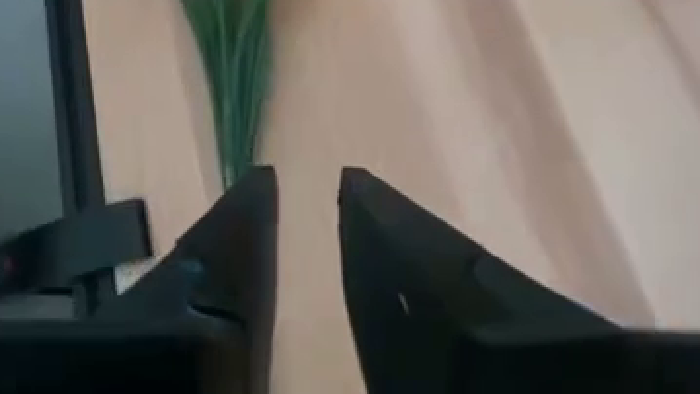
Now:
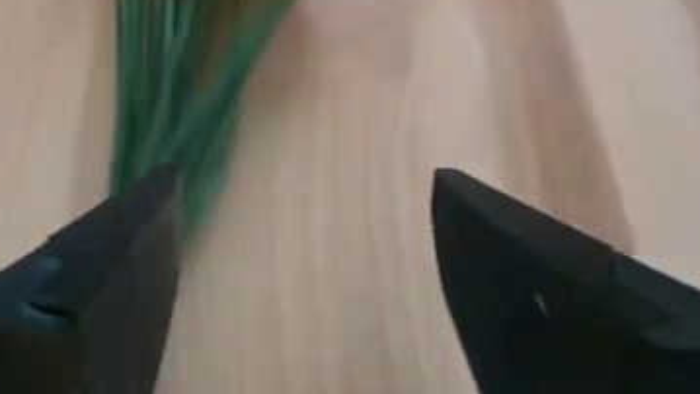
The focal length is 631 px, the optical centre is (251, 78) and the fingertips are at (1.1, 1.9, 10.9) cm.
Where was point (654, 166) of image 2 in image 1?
out of view
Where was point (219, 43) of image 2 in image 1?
out of view
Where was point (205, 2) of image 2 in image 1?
out of view
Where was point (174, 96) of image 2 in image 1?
[228, 37]
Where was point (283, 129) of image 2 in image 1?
[301, 33]
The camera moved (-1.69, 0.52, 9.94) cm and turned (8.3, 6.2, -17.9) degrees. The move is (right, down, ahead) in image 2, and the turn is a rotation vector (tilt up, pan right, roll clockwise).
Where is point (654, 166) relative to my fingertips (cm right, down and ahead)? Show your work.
Same point in image 1: out of view, so can't triangulate
Depth ≈ 15.8 cm
Right of the camera = (x − centre x) × depth ÷ focal length = (654 − 251) × 15.8 ÷ 631 = 10.1 cm
Down from the camera = (y − centre y) × depth ÷ focal length = (166 − 78) × 15.8 ÷ 631 = 2.2 cm
Offset = (right, down, depth) − fingertips = (10.1, 2.2, 15.8) − (1.1, 1.9, 10.9) = (9.0, 0.3, 4.9) cm
Would closing now pinch that exact spot? no
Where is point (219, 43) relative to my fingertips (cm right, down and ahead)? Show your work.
Same point in image 1: out of view, so can't triangulate
Depth ≈ 17.0 cm
Right of the camera = (x − centre x) × depth ÷ focal length = (219 − 251) × 17.0 ÷ 631 = -0.9 cm
Down from the camera = (y − centre y) × depth ÷ focal length = (43 − 78) × 17.0 ÷ 631 = -0.9 cm
Offset = (right, down, depth) − fingertips = (-0.9, -0.9, 17.0) − (1.1, 1.9, 10.9) = (-2.0, -2.8, 6.1) cm
Would closing now pinch that exact spot? no
